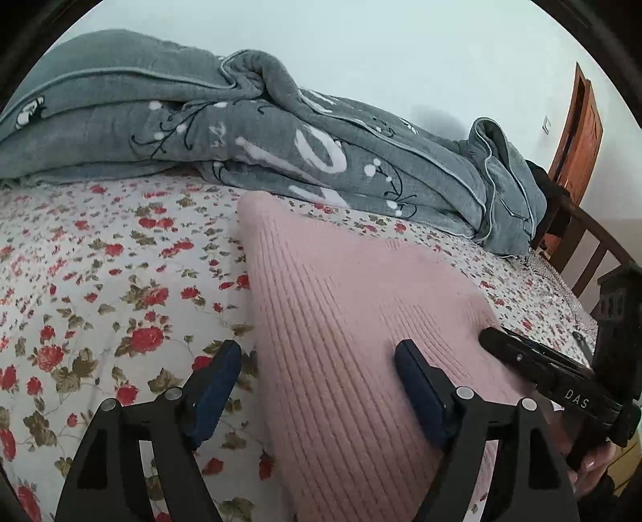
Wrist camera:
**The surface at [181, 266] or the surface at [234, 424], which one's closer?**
surface at [234, 424]

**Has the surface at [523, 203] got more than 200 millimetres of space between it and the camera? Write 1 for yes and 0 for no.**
1

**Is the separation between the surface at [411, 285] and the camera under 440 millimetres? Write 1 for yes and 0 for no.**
1

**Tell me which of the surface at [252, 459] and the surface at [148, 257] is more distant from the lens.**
surface at [148, 257]

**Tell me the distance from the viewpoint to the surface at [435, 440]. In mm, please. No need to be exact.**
65

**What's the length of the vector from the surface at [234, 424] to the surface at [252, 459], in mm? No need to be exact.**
20

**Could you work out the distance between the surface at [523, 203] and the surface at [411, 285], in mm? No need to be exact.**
604

